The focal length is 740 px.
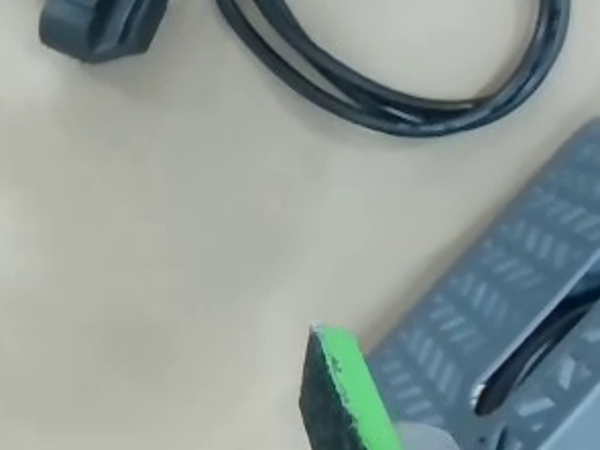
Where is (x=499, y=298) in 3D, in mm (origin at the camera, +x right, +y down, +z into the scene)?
(83, 32, 300)

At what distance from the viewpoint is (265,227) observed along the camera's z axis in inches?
12.31

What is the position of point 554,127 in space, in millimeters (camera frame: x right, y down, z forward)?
(119, -44, 327)

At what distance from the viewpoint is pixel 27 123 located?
0.914 feet

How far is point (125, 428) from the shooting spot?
1.080 feet

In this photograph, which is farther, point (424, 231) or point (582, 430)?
point (582, 430)

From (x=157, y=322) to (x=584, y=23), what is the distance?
0.774ft

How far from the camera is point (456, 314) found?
1.039 ft

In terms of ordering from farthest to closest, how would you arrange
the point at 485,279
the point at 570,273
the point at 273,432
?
the point at 273,432 → the point at 485,279 → the point at 570,273

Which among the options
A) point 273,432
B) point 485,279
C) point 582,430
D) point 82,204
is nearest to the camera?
point 82,204

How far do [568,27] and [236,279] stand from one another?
0.188m

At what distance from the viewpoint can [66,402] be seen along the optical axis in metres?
0.319

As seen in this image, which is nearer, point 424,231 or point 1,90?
point 1,90

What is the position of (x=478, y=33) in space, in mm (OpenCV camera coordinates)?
(78, -82, 306)

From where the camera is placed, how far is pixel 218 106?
11.53 inches

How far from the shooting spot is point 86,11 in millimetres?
236

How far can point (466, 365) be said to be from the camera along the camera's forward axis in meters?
0.290

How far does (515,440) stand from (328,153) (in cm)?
14.0

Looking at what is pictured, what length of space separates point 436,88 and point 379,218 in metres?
0.062

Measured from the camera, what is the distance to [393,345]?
1.103 ft

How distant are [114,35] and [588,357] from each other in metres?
0.196

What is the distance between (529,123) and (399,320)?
110mm

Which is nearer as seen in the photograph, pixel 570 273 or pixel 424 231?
pixel 570 273
